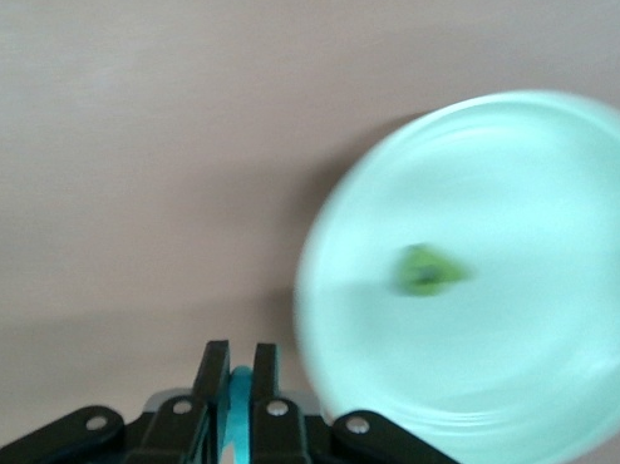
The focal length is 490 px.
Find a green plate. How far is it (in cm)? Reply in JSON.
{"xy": [526, 396], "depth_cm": 26.8}
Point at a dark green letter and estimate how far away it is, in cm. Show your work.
Position in the image: (426, 271)
Opposite edges: (401, 262), (448, 285)
Size in pixels = sqrt((448 - 401)**2 + (285 - 262)**2) = 52 px
Real size ~ 2.8 cm
Distance = focal length * real size / size in pixels = 490 * 2.8 / 52 = 26.4 cm
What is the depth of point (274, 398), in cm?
12.1
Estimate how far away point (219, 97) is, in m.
0.24
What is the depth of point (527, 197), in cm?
24.9
